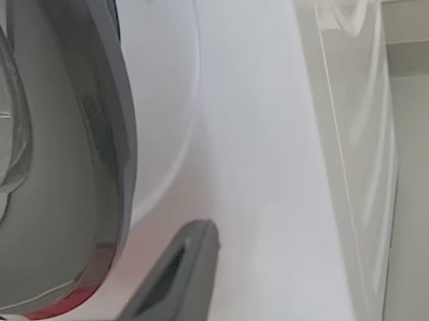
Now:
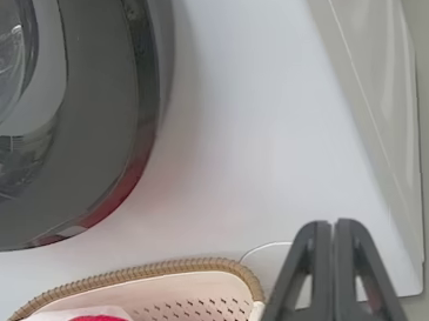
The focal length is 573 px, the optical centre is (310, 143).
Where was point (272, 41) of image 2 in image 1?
[278, 146]
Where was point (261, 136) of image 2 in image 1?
[250, 225]
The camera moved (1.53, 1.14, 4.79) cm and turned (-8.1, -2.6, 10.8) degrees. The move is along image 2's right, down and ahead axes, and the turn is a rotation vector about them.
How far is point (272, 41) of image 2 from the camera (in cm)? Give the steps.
Same point in image 1: (278, 146)
Lens distortion: small
Corrected for the turn = (278, 146) rotated by (8.1, 2.6, -10.8) degrees = (297, 69)
Shift in y = 69 - 41 = 28 px
Pixels from centre = 69 - 143 = -74 px
Depth = (focal length × move down - pixels from centre × move ahead) / shift = (573 × 1.14 - (-74) × 4.79) / 28 = (653.22 - (-354.46)) / 28 = 1007.68 / 28 = 36.0 cm
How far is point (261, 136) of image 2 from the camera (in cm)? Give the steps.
Same point in image 1: (250, 225)
Lens distortion: small
Corrected for the turn = (250, 225) rotated by (8.1, 2.6, -10.8) degrees = (285, 151)
Shift in x = 285 - 261 = 24 px
Pixels from centre = 285 - 310 = -25 px
Depth = (focal length × move right - pixels from centre × move ahead) / shift = (573 × 1.53 - (-25) × 4.79) / 24 = (876.69 - (-119.75)) / 24 = 996.44 / 24 = 41.5 cm
